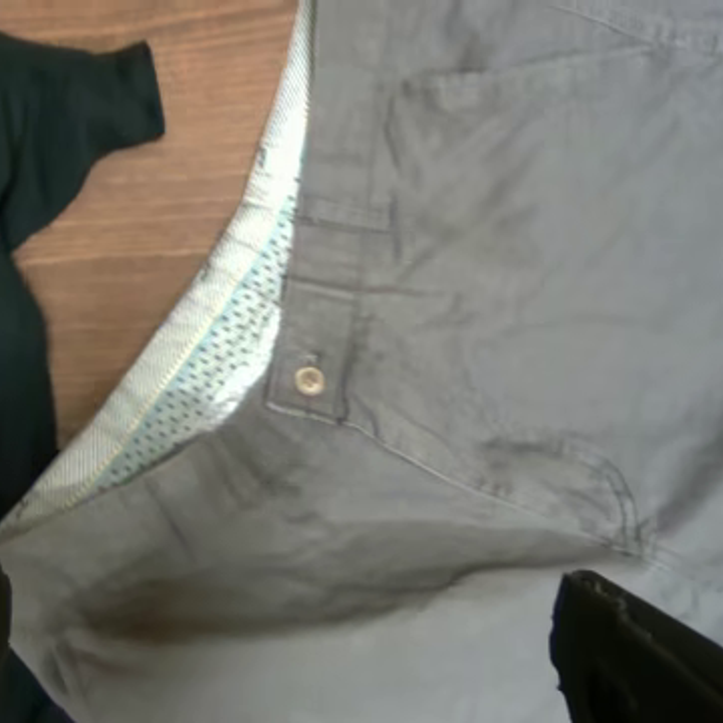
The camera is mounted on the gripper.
**Question:** How far do I shift left or right to line up with the grey cloth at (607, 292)? [m] Use signs: + is right.
**Answer:** +0.178

**Question:** Straight-line distance, gripper fingertips to the button? [m]
**Answer:** 0.258

**Question:** Estimate depth: the grey cloth. [m]
**Answer:** 0.361

